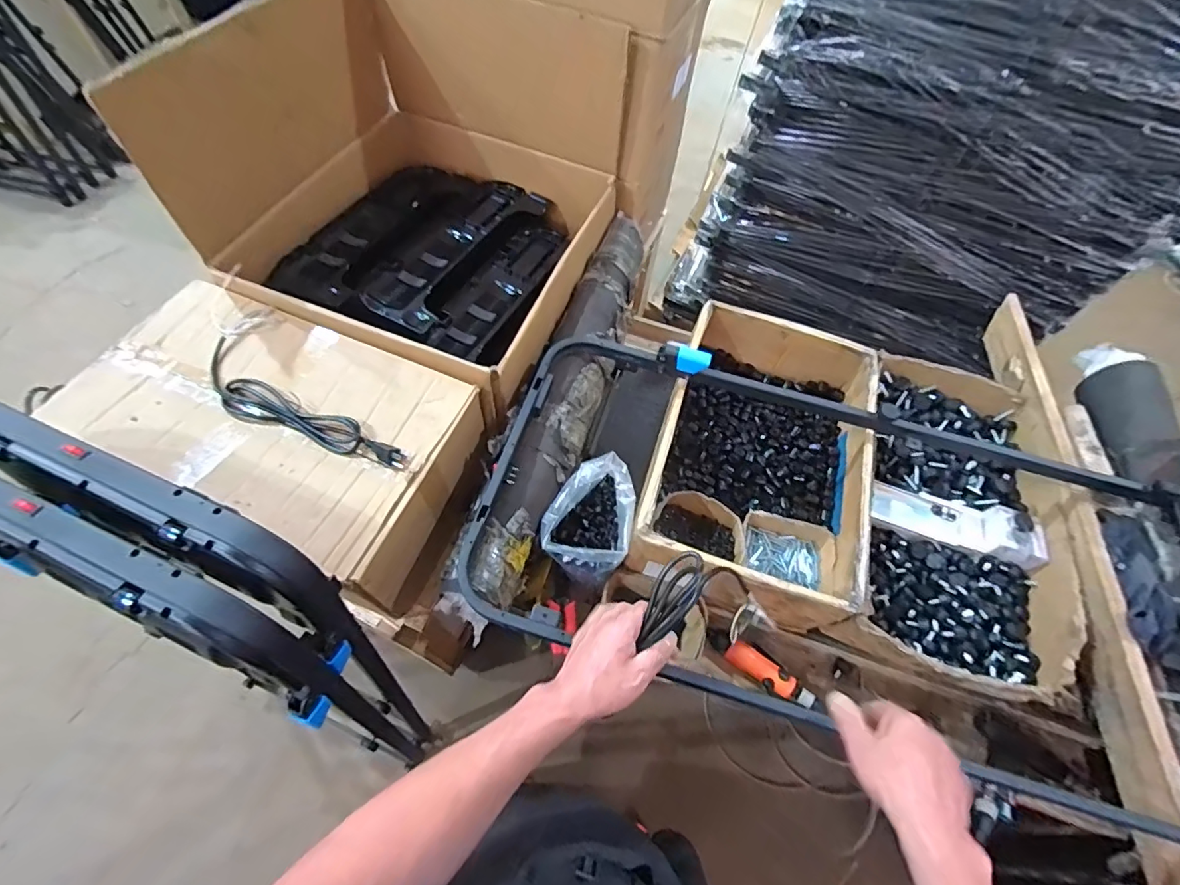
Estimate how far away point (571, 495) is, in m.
0.769
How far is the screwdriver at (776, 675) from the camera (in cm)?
83.2
